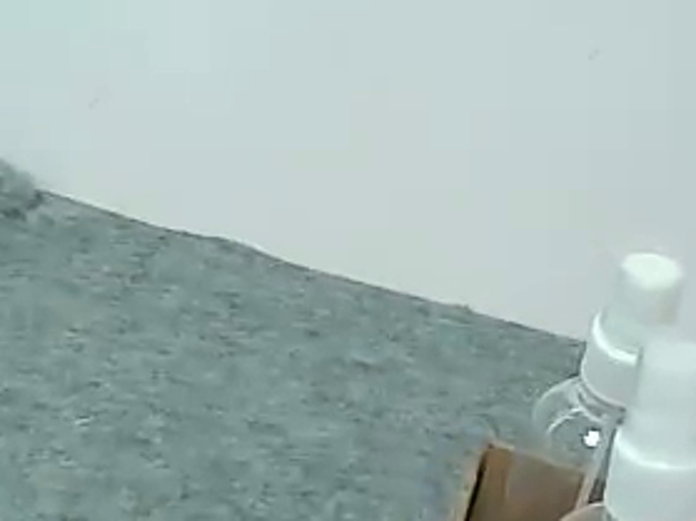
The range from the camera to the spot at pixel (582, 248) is 51.3 centimetres.
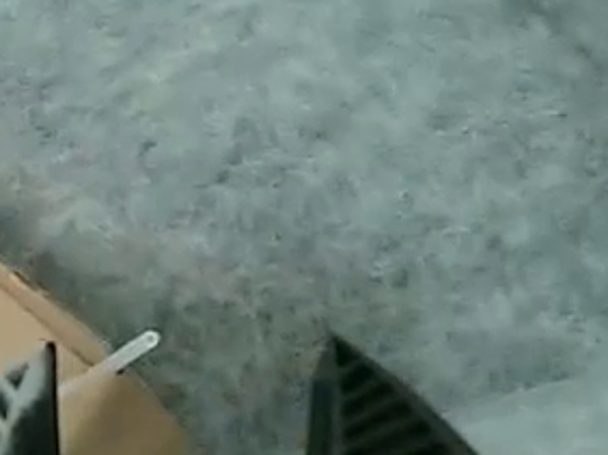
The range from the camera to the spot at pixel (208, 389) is 22.1 centimetres.
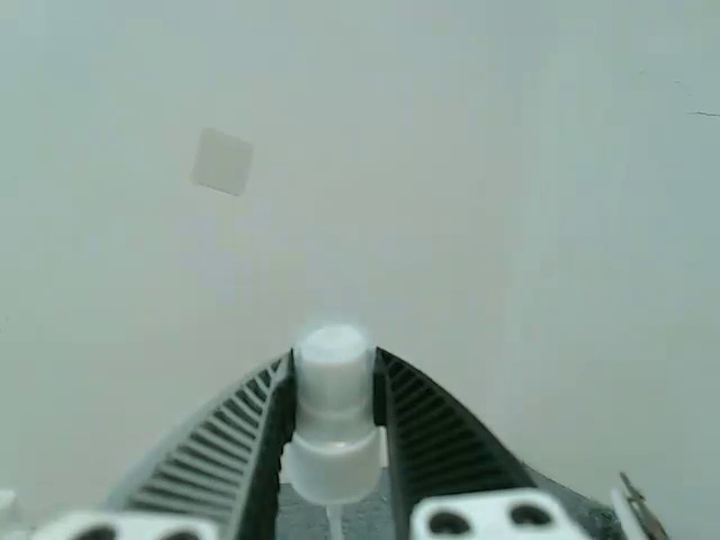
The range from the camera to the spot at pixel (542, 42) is 62.1 centimetres.
